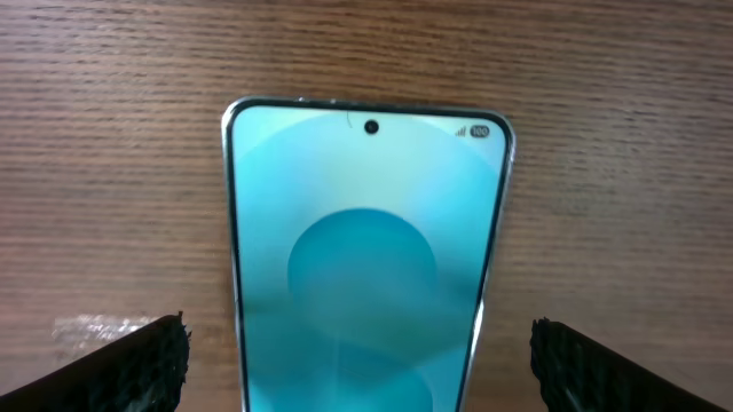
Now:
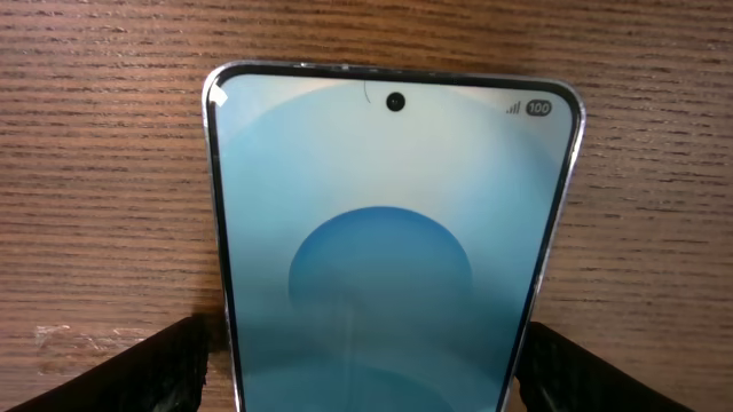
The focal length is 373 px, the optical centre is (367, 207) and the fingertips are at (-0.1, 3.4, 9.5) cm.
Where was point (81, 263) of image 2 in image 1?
[99, 262]
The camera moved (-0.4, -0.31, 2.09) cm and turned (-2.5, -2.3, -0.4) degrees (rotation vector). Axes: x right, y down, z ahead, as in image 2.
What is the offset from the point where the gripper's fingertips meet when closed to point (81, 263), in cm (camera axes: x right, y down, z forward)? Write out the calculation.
Same point in image 1: (99, 262)
Lens distortion: small
Corrected for the turn = (99, 262) rotated by (2.5, 2.3, 0.4) degrees = (122, 242)
Parallax in x = 122 - 81 = 41 px
Pixels from centre = 122 - 367 = -245 px
Depth = (focal length * move right - pixels from centre * move ahead) / parallax = (373 * (-0.4) - (-245) * 2.09) / 41 = (-149.2 - (-512.05)) / 41 = 362.85 / 41 = 8.9 cm
Right of the camera = (x - centre x) * depth / focal length = (81 - 367) * 8.9 / 373 = -6.8 cm
Down from the camera = (y - centre y) * depth / focal length = (263 - 207) * 8.9 / 373 = 1.3 cm
Offset = (right, down, depth) - fingertips = (-6.8, 1.3, 8.9) - (-0.1, 3.4, 9.5) = (-6.7, -2.1, -0.6) cm
If I closed now, would that point be between the fingertips? no
